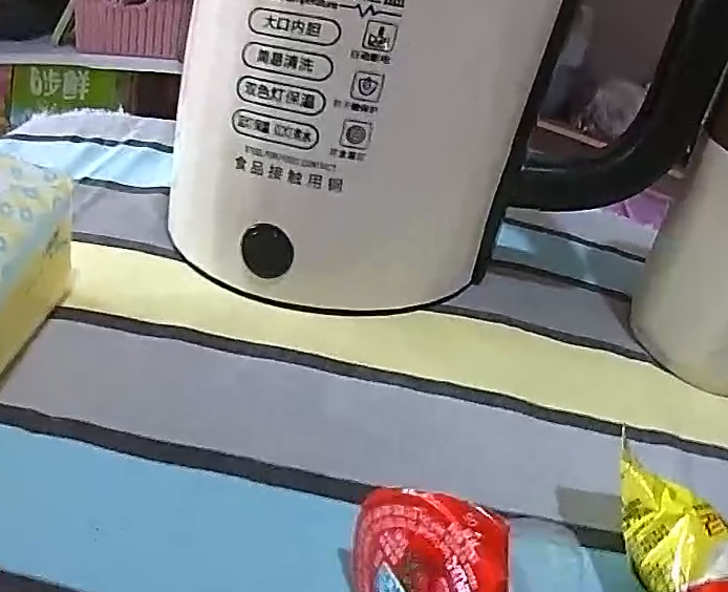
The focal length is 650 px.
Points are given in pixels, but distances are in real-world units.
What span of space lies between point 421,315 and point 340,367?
0.051m

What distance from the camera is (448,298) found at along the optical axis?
0.869 ft

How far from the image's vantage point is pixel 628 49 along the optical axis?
3.714 ft

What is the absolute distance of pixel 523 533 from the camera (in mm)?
165

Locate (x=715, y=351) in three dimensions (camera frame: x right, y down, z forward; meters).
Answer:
(0.142, 0.017, 0.235)

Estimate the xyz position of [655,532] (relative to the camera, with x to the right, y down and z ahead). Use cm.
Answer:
(7.0, 5.6, 13.7)

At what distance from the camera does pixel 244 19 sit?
19.6 cm

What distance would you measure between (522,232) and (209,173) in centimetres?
17.5

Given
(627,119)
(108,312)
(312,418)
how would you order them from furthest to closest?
1. (627,119)
2. (108,312)
3. (312,418)

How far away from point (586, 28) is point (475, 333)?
96.7 cm

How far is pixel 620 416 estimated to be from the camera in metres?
0.218

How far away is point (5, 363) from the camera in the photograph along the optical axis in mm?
181

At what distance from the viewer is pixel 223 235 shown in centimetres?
23.5

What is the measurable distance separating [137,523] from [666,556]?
0.131m

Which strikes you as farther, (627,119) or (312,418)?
(627,119)

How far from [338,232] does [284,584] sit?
123 mm

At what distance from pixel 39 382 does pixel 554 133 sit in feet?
3.530

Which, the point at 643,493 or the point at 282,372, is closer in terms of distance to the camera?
the point at 643,493

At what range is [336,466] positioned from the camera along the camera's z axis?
17.6 cm

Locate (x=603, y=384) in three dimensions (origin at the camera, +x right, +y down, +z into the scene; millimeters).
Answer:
(91, 32, 233)

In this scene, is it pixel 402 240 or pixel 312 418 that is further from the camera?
pixel 402 240

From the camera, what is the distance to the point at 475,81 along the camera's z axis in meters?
0.207

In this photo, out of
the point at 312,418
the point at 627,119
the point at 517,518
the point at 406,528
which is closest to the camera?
the point at 406,528
